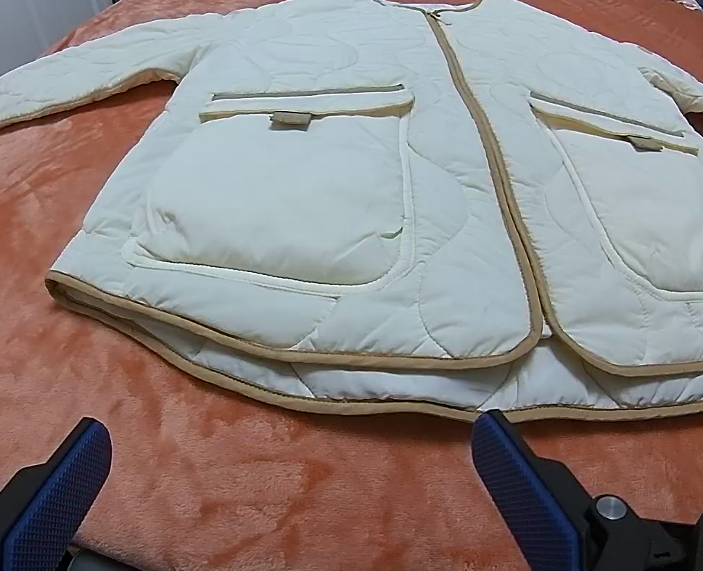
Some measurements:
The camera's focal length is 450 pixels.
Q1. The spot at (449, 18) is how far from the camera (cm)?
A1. 45.8 cm, roughly.

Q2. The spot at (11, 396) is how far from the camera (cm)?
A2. 17.6 cm, roughly.

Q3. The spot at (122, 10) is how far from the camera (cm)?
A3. 57.3 cm, roughly.

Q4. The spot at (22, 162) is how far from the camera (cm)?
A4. 31.5 cm, roughly.

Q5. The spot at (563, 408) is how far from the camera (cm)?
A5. 17.6 cm, roughly.

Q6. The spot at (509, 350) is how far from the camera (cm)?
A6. 17.7 cm, roughly.

